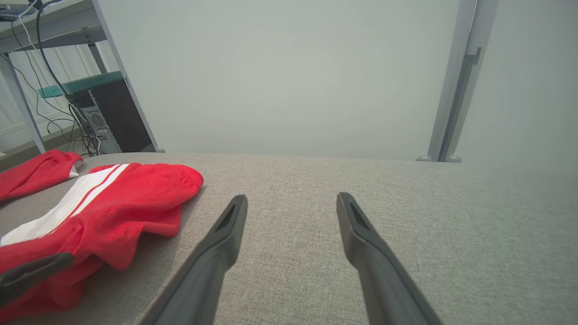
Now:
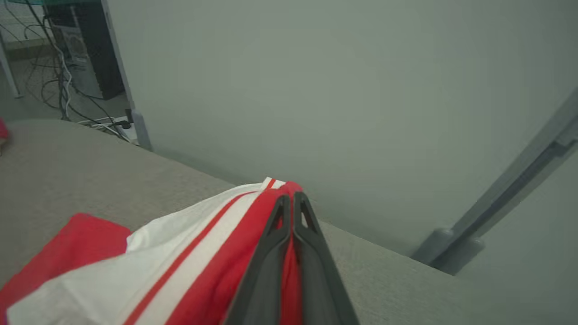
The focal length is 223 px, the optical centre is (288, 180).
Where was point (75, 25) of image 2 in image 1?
[94, 104]
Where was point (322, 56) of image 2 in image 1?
[283, 55]
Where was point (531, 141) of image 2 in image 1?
[449, 60]
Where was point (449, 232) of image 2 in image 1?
[427, 157]
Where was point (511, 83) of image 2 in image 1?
[414, 26]
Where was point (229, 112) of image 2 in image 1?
[229, 121]
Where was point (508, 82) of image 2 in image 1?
[412, 26]
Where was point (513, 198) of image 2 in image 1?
[460, 109]
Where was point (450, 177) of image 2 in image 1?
[407, 110]
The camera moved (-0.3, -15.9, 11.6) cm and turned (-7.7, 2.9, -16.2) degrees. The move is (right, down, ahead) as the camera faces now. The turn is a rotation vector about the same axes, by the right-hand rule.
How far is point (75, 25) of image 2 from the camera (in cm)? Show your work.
Same point in image 1: (94, 104)
Lens distortion: too large to triangulate
Estimated depth ≈ 86.5 cm
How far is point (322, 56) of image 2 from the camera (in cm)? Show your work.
Same point in image 1: (283, 55)
Lens distortion: small
Corrected for the turn = (283, 55) rotated by (7.7, -2.9, 16.2) degrees = (314, 15)
Disparity in y = 15 − 56 = -41 px
Pixels from centre = 15 − 180 = -165 px
Depth = (focal length × move down − pixels from centre × move ahead) ÷ disparity = (223 × (-15.9) − (-165) × 11.6) ÷ (-41) = (-3545.7 − (-1914)) ÷ (-41) = -1631.7 ÷ (-41) = 39.8 cm
